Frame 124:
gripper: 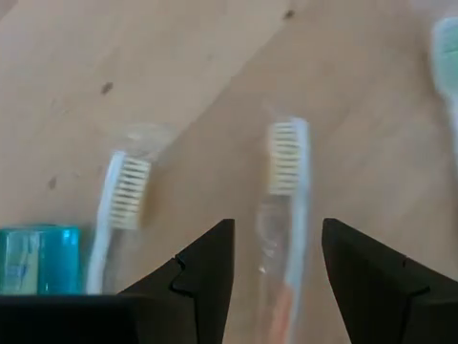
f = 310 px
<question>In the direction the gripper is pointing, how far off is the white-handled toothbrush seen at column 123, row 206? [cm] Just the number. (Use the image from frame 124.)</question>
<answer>1.6</answer>
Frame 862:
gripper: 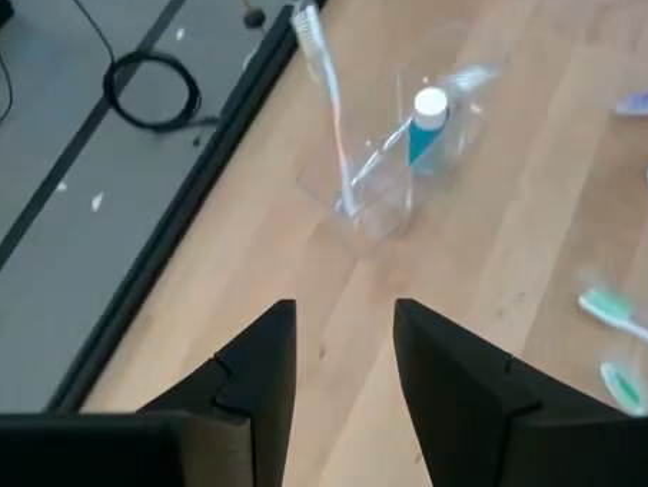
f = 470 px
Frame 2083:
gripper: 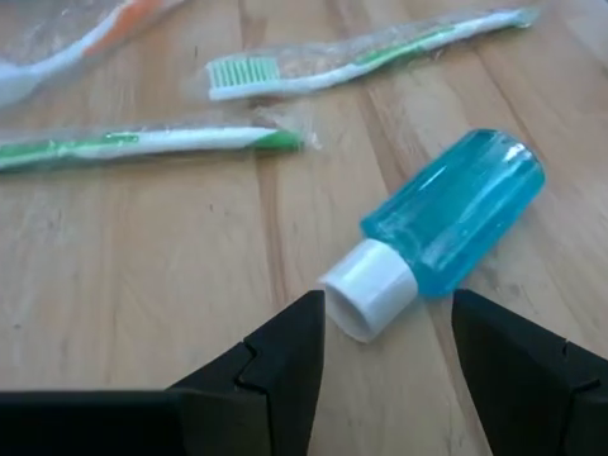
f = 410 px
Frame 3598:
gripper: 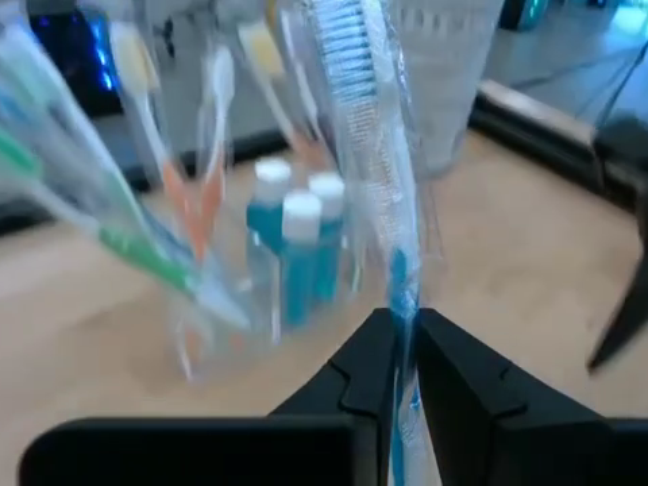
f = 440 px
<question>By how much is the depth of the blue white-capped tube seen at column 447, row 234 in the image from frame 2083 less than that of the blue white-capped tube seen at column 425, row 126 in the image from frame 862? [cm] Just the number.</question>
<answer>20.2</answer>
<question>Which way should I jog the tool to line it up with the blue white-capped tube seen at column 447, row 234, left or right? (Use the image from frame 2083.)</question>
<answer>right</answer>
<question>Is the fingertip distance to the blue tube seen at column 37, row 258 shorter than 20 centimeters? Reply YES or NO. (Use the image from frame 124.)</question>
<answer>YES</answer>
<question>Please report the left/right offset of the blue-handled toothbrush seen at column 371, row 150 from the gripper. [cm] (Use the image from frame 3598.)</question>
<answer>0.7 left</answer>
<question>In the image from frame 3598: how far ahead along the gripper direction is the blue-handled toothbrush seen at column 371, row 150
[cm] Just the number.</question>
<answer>1.9</answer>
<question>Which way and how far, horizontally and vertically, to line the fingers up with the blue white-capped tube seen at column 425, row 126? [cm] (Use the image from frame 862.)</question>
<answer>7.8 right and 1.5 up</answer>
